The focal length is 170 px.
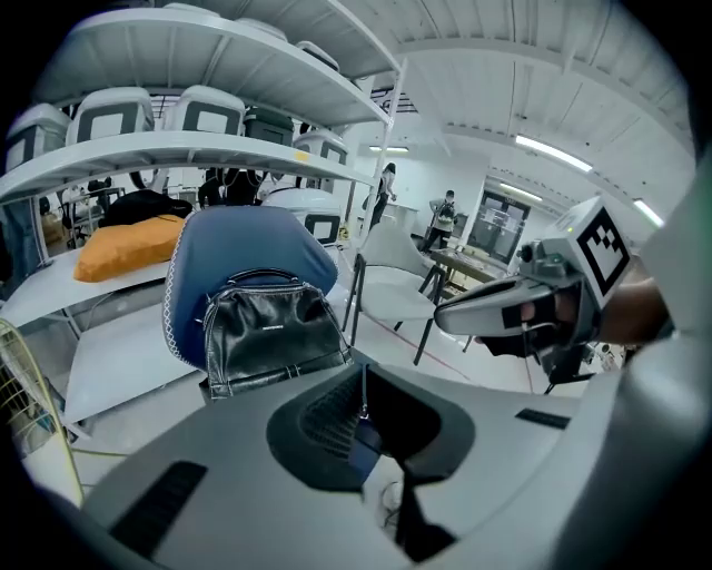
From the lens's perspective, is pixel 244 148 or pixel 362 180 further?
pixel 362 180

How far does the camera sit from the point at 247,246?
31.9 cm

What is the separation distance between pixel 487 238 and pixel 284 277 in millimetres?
6000

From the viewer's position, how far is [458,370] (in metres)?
1.065

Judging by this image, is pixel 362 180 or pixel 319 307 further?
pixel 362 180

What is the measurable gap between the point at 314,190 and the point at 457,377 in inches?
56.79

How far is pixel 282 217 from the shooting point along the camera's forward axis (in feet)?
1.289

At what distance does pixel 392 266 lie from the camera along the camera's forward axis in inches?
41.08

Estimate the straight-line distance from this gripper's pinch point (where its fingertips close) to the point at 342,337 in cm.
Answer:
24.3

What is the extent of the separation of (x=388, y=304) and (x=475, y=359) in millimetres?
1045

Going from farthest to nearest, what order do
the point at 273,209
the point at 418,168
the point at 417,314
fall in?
1. the point at 418,168
2. the point at 417,314
3. the point at 273,209

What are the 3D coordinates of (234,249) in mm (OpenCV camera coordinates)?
(-252, -71, 292)

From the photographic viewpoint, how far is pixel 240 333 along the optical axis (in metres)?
0.248

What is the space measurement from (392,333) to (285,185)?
150.3 centimetres

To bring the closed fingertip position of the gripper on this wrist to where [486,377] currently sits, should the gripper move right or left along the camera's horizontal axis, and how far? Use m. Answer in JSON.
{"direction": "right", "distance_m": 0.982}

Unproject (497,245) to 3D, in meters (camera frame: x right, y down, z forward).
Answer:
(4.386, -1.247, 4.317)

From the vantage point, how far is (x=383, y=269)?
1224 mm

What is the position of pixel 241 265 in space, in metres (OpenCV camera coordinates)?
(-0.244, -0.041, 0.310)

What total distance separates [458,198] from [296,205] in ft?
15.618

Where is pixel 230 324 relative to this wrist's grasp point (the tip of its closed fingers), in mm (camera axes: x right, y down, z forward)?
(-220, 12, 126)

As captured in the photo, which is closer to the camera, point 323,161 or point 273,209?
point 273,209

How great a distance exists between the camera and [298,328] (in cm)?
32.4

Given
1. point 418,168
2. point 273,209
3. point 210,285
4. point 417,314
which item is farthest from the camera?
point 418,168

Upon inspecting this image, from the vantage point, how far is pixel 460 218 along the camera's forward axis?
3817 millimetres

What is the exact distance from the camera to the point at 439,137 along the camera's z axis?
2.845m

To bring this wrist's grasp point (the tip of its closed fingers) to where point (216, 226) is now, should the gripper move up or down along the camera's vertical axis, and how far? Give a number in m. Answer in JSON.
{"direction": "up", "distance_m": 0.166}

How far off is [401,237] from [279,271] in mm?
838
